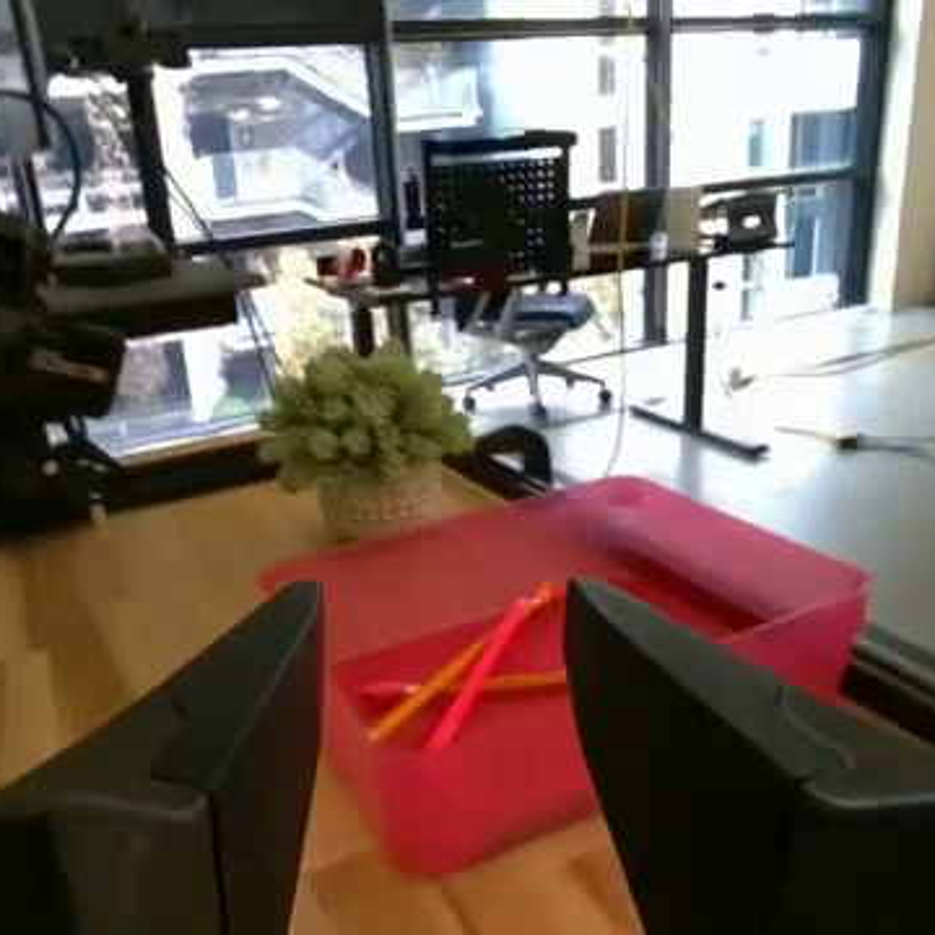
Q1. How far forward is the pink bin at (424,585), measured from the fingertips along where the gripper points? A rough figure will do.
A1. 35 cm

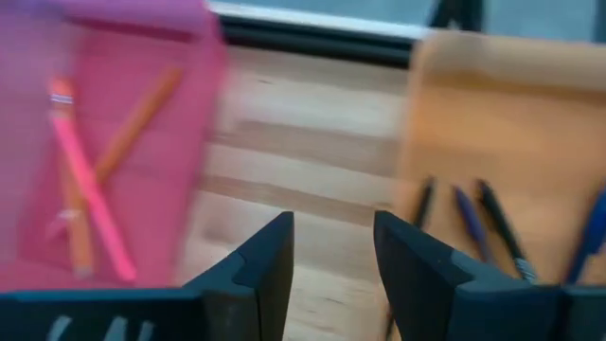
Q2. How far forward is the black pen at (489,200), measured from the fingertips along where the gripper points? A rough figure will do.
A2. 12 cm

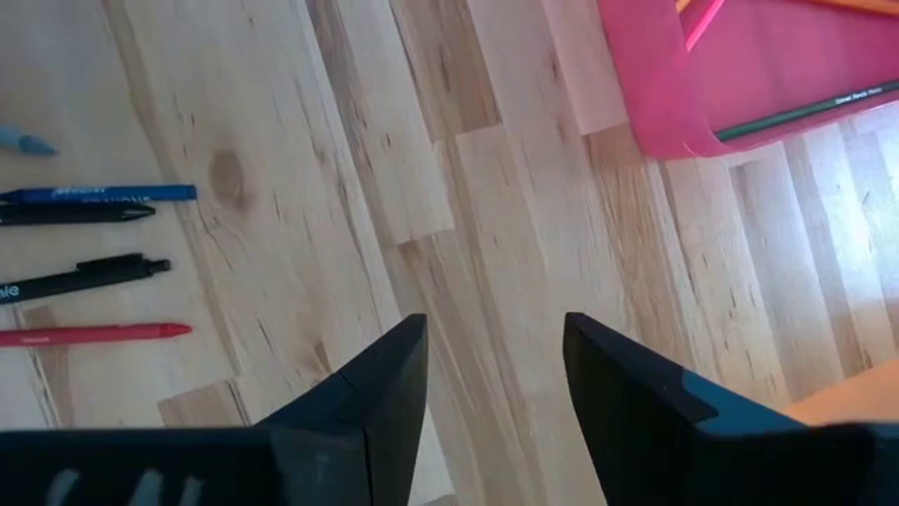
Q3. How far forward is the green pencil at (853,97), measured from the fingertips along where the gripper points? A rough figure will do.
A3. 22 cm

